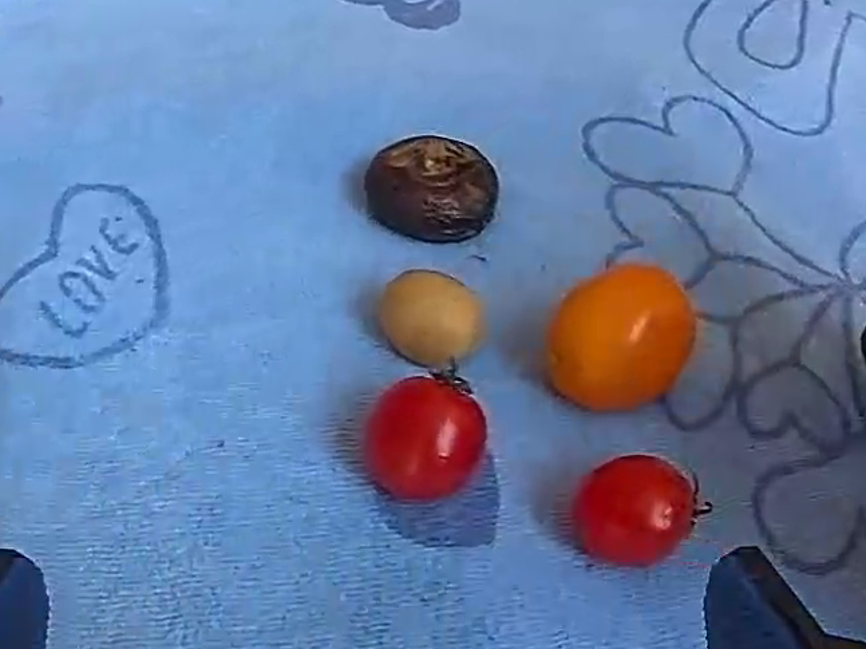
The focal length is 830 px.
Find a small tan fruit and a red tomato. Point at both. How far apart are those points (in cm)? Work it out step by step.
Small tan fruit: at (426, 312), depth: about 21.5 cm
Red tomato: at (426, 432), depth: about 18.5 cm
Gap across the image: about 2.8 cm
Depth gap = 21.5 - 18.5 = 3.0 cm
Straight-line distance = sqrt(gap across the image^2 + depth gap^2) = sqrt(2.8^2 + 3.0^2) = 4.1 cm
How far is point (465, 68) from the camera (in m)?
0.33
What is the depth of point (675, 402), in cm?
21.6
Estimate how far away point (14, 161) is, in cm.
28.4
